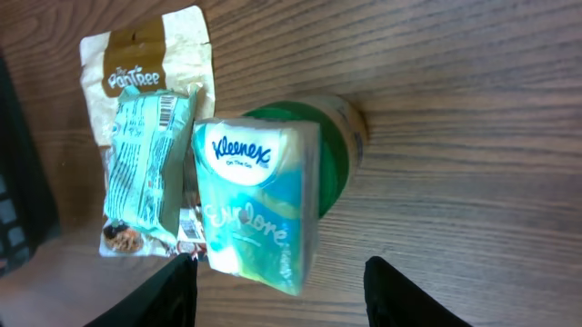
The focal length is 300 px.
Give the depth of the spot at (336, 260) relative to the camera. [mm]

248 millimeters

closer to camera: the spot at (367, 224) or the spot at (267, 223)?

the spot at (267, 223)

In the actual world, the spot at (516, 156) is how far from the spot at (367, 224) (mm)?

105 millimeters

